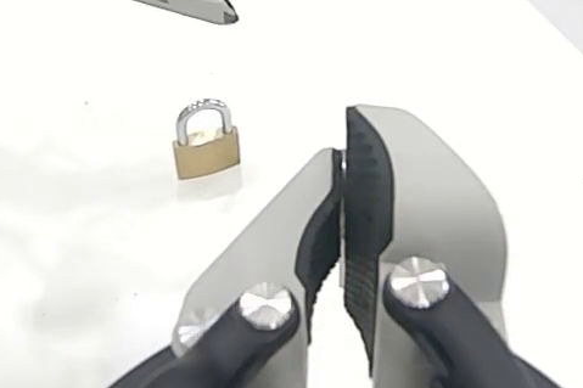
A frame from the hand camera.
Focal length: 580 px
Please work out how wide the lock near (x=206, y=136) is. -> ~1.7in
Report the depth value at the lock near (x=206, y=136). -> ~15.5in
